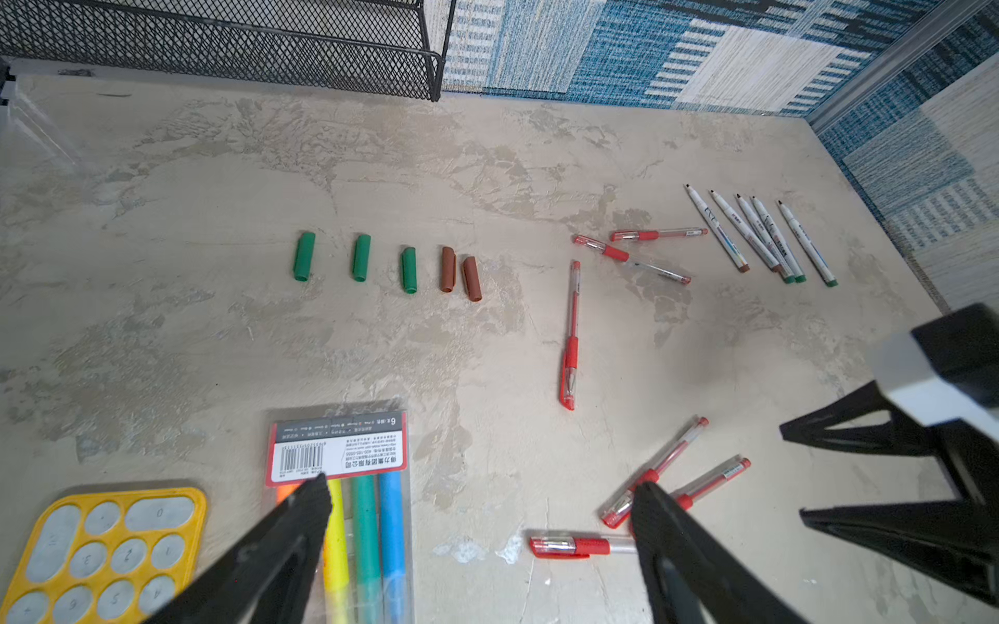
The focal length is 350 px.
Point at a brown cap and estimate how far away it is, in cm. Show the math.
Position in the image: (470, 269)
Edge pixels: (467, 257), (475, 301)
Span in pixels = √((475 - 467)² + (301 - 257)²) = 45 px
Real span ≈ 4.3 cm
Distance from the camera = focal length · real span / span in pixels = 350 · 4.3 / 45 = 33.4 cm
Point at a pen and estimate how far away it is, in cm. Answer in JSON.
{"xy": [615, 514], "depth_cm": 28.4}
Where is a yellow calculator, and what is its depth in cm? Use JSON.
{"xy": [109, 557], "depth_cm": 20.2}
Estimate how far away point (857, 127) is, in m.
0.622
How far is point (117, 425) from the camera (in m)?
0.235
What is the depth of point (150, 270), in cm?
27.8
